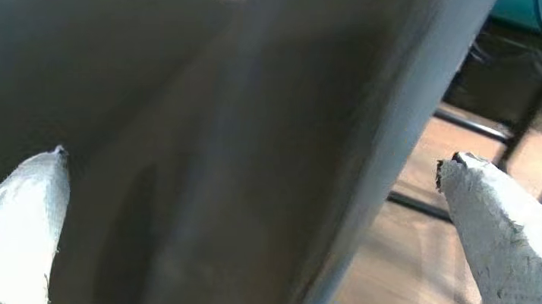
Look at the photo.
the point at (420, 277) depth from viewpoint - 1109 millimetres
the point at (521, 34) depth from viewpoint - 741 millimetres
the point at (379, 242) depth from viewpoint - 1161 millimetres
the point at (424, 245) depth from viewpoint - 1202 millimetres
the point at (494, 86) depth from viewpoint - 1663 millimetres
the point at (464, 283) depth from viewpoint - 1127 millimetres
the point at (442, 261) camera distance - 1175 millimetres
